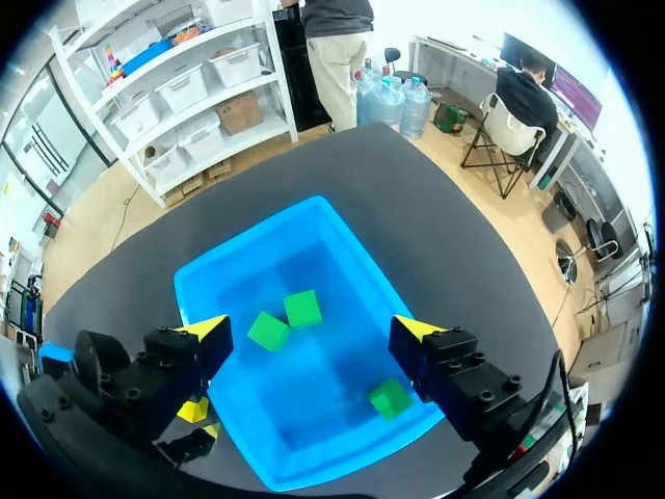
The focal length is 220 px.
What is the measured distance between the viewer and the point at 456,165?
1247 mm

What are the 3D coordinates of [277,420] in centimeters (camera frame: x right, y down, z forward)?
(-4.3, 18.5, 17.0)

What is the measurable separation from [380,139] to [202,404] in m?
0.471

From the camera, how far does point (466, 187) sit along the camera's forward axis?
116.0 centimetres

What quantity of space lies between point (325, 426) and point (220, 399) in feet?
0.355

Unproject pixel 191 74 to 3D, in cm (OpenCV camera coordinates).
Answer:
(-68.2, -89.9, 75.8)

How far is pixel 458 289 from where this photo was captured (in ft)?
0.714

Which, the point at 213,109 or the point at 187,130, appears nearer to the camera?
the point at 187,130

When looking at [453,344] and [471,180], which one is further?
[471,180]

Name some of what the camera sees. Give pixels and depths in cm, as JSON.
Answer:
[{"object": "green cubes", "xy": [302, 308], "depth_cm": 19.5}]

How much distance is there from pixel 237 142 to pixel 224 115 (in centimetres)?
22.0

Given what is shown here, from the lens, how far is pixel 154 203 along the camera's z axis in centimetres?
134.8

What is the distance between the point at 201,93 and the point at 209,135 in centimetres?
28.8

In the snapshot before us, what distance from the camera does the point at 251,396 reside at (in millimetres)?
183

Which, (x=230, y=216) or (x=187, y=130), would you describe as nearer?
(x=230, y=216)

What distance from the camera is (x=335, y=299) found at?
22.6cm

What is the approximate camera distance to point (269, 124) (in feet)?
4.573

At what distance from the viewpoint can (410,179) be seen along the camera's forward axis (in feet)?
0.981
